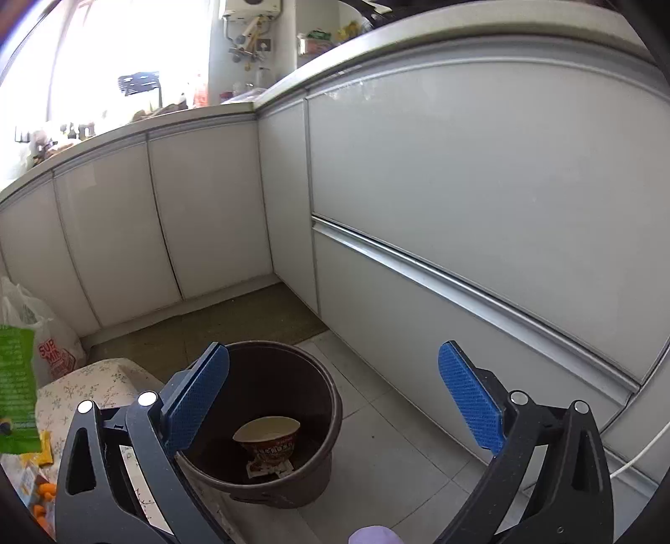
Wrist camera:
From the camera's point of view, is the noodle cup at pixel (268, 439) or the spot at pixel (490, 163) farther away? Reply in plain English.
That's the noodle cup at pixel (268, 439).
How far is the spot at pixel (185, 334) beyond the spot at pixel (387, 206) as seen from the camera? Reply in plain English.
The gap is 43.2 cm.
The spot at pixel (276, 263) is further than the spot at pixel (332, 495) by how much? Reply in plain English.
Looks like 63.4 cm.
